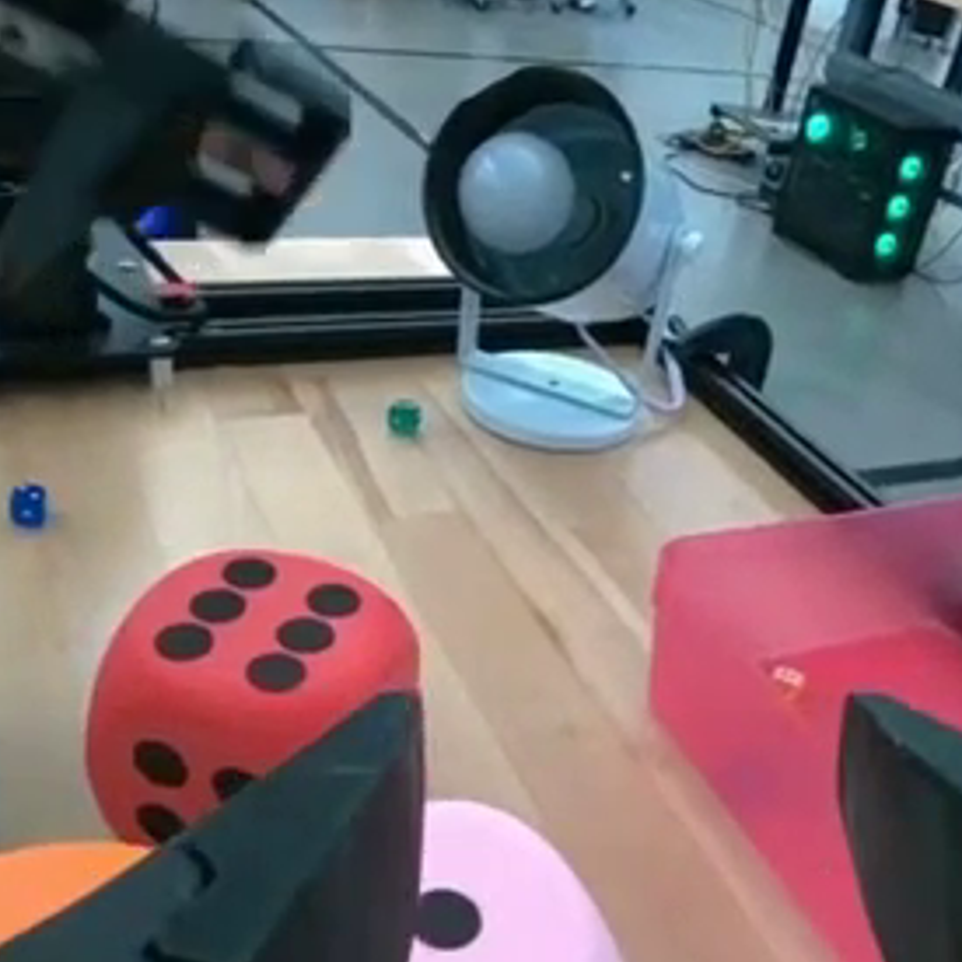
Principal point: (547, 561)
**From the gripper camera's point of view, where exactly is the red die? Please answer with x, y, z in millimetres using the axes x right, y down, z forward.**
(-81, 27, 329)

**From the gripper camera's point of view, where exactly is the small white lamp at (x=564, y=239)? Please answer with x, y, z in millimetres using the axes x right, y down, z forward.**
(11, -147, 546)

